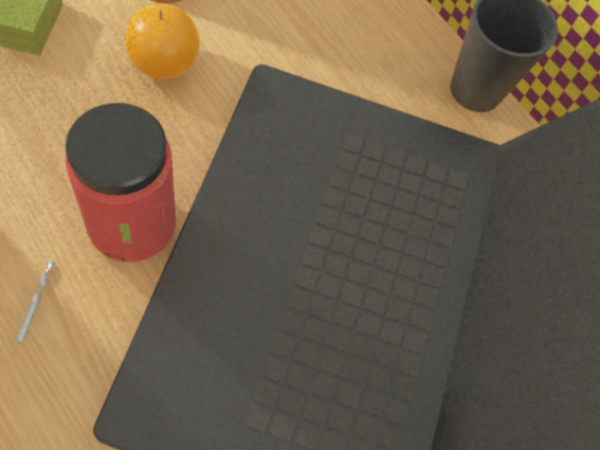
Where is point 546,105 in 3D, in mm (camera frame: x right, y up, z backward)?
(260, 126, -770)

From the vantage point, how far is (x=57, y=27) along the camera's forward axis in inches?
25.88

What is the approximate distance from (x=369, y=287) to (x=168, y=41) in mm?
260

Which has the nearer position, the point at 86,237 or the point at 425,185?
the point at 86,237

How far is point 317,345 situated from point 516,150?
242 mm

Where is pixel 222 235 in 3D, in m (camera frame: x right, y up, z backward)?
(-0.061, -0.008, -0.576)

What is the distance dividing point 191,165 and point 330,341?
0.191 metres

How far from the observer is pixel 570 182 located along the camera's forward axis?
542 millimetres

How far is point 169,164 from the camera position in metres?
0.492

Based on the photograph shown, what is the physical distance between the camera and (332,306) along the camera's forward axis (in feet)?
1.842

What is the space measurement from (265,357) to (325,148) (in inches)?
7.48

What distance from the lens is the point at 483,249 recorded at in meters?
0.593

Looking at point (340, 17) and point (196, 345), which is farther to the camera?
point (340, 17)

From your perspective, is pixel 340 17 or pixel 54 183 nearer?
pixel 54 183

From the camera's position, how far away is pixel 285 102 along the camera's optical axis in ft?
2.095

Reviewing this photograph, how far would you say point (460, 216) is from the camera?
2.005 ft

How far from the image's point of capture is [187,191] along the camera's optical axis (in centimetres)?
60.3
